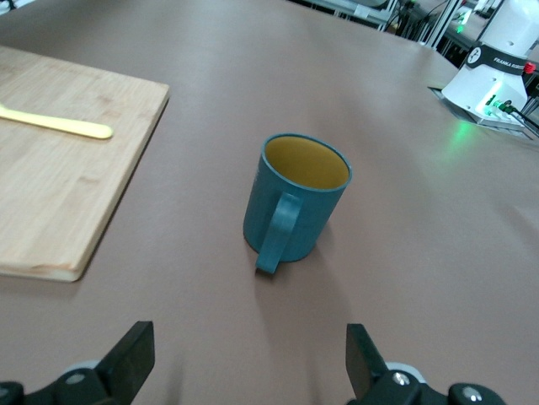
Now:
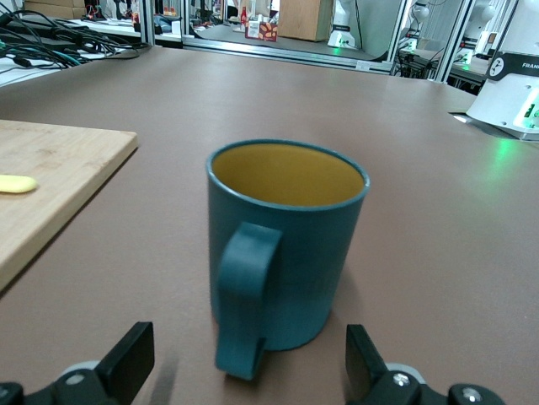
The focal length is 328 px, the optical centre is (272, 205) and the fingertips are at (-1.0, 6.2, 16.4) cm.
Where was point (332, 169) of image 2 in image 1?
[330, 159]
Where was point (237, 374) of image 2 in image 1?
[267, 269]
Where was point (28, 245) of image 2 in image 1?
[121, 183]
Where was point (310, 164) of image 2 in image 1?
[317, 154]
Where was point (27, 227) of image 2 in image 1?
[119, 167]
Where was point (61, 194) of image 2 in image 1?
[132, 142]
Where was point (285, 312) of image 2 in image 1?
[294, 241]
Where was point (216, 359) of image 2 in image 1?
[256, 262]
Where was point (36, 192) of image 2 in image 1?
[113, 138]
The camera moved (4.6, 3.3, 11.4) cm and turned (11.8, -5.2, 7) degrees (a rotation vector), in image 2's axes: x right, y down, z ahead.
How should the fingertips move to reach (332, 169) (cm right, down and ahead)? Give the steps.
Same point in image 1: (330, 159)
Lens distortion: small
Corrected for the turn = (330, 159) rotated by (-11.8, 5.2, -7) degrees = (359, 218)
Disparity in y = 218 - 169 = 49 px
Pixels from centre = 218 - 205 = 13 px
Depth = (focal length * move down - pixels from centre * move ahead) / disparity = (328 * 3.3 - 13 * 11.4) / 49 = (1082.4 - 148.2) / 49 = 934.2 / 49 = 19.1 cm
Right of the camera = (x - centre x) * depth / focal length = (332 - 272) * 19.1 / 328 = 3.5 cm
Down from the camera = (y - centre y) * depth / focal length = (169 - 205) * 19.1 / 328 = -2.1 cm
From the fingertips = (right, down, depth) - fingertips = (3.5, -2.1, 19.1) - (-1.0, 6.2, 16.4) = (4.5, -8.3, 2.7) cm
Would closing now pinch that exact spot? no
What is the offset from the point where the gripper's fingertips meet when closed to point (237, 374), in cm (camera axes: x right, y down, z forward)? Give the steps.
Same point in image 1: (267, 269)
Lens distortion: small
Corrected for the turn = (267, 269) rotated by (-11.8, 5.2, -7) degrees = (310, 342)
Disparity in x = 310 - 237 = 73 px
Pixels from centre = 310 - 272 = 38 px
Depth = (focal length * move right - pixels from centre * move ahead) / disparity = (328 * 4.6 - 38 * 11.4) / 73 = (1508.8 - 433.2) / 73 = 1075.6 / 73 = 14.7 cm
Right of the camera = (x - centre x) * depth / focal length = (237 - 272) * 14.7 / 328 = -1.6 cm
Down from the camera = (y - centre y) * depth / focal length = (374 - 205) * 14.7 / 328 = 7.6 cm
From the fingertips = (right, down, depth) - fingertips = (-1.6, 7.6, 14.7) - (-1.0, 6.2, 16.4) = (-0.6, 1.4, -1.7) cm
Would closing now pinch that exact spot? maybe
